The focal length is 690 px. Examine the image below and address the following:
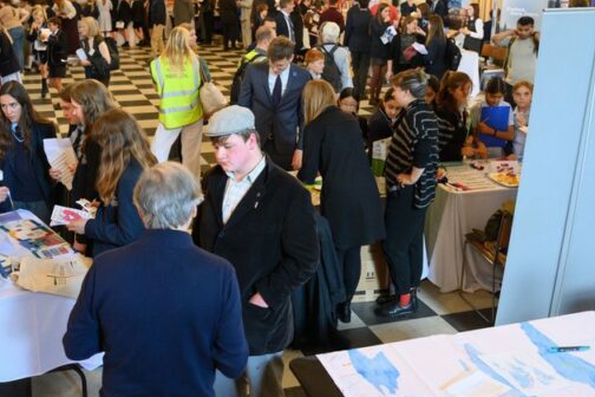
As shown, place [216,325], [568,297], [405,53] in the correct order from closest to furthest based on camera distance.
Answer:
[216,325] < [568,297] < [405,53]

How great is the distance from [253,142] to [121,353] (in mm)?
929

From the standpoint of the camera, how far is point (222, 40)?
16.3 meters

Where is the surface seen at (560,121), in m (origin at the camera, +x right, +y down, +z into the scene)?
(1.24, -0.37, 3.39)

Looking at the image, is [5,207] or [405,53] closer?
[5,207]

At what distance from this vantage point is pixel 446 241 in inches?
182

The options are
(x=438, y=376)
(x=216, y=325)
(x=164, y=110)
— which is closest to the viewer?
(x=216, y=325)

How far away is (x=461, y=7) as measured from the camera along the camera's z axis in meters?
11.1

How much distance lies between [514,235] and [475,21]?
24.7ft

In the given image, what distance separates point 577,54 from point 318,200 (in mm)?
1660

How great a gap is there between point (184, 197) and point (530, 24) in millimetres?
6724

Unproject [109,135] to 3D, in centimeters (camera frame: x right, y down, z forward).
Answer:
(-79, -26, 284)

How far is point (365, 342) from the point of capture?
403cm

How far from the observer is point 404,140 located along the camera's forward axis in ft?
12.8

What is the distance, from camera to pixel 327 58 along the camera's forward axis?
6.55 metres

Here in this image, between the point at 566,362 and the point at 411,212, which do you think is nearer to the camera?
the point at 566,362

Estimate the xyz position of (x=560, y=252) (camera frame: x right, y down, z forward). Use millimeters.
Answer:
(1327, 266, 3664)

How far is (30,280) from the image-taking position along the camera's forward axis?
9.69 feet

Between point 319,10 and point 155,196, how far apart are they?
39.2 ft

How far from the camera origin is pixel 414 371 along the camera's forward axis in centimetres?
255

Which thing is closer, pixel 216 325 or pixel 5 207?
pixel 216 325

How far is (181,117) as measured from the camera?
17.9ft

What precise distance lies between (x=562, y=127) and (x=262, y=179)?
166 cm
